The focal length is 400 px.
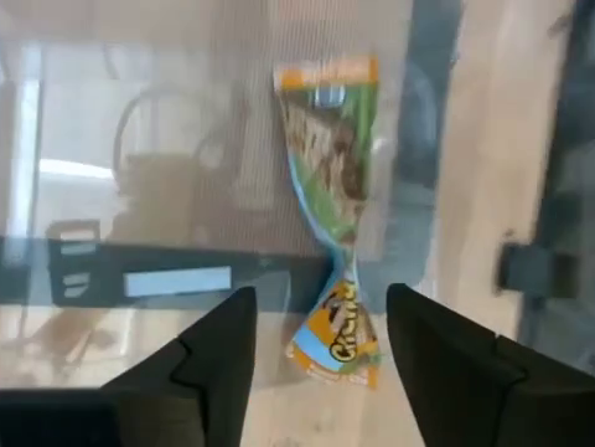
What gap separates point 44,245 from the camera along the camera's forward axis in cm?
14.6

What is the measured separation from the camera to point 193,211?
0.163m

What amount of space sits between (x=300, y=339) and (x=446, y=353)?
10.7 cm

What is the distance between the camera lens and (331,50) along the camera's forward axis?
17.5 centimetres

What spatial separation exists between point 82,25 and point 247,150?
0.247 feet

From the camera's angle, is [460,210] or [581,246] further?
[581,246]

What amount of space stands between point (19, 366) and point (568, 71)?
29.4 cm

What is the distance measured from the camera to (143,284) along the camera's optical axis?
6.25 inches

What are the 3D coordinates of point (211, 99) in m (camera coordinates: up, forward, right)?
(0.050, 0.161, -0.035)

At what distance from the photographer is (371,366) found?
0.196 m

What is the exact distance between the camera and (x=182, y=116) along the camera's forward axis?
0.518 feet

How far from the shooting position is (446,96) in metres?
0.197

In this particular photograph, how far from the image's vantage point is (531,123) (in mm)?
215

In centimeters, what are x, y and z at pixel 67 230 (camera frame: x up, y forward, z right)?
(-0.3, 14.8, -8.7)

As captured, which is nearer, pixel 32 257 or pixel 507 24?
pixel 32 257

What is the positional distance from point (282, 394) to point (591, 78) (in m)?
0.232

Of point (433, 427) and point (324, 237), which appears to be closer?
point (433, 427)

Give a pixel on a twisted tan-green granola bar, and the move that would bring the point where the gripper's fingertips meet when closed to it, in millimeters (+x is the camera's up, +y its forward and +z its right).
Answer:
[329,163], offset (47, 68, 8)
